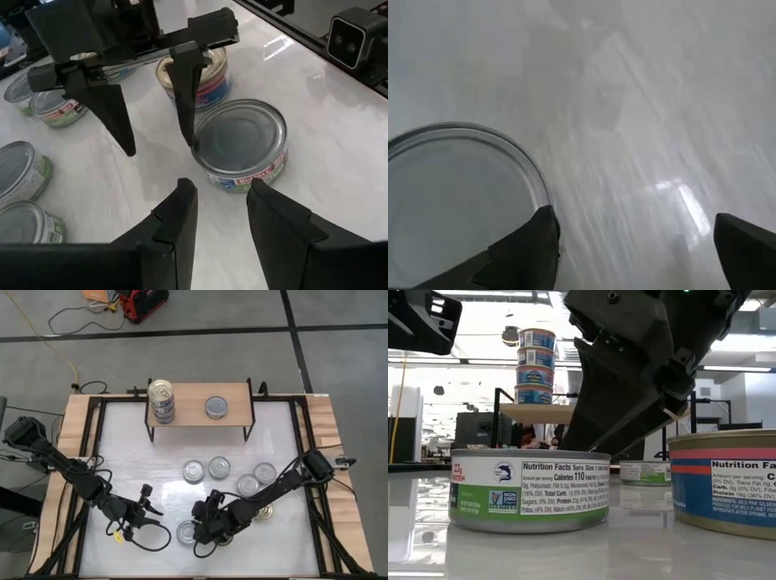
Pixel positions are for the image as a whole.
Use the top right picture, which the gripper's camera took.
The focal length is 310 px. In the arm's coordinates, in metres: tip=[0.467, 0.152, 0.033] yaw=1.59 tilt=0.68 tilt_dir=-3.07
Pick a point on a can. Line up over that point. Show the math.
Can: at (417, 208)
Spot straight below the gripper: (637, 234)
Gap right in the image: about -0.092 m
Gap up in the image: about 0.009 m
Image right, in the arm's axes = (cos(yaw), sin(yaw)) = (cos(1.59), sin(1.59)) = (-0.019, 1.000)
Image up, in the arm's axes = (-sin(yaw), cos(yaw)) = (-1.000, -0.019)
Move = gap right * image right + gap up * image up = -0.092 * (-0.019, 1.000) + 0.009 * (-1.000, -0.019) = (-0.007, -0.092) m
New position = tip + move = (0.467, 0.152) + (-0.007, -0.092) = (0.460, 0.060) m
Distance to move = sqrt((-0.007)^2 + (-0.092)^2) = 0.092 m
Lined up before the move (within 0.02 m)? 0.092 >= 0.02, so no
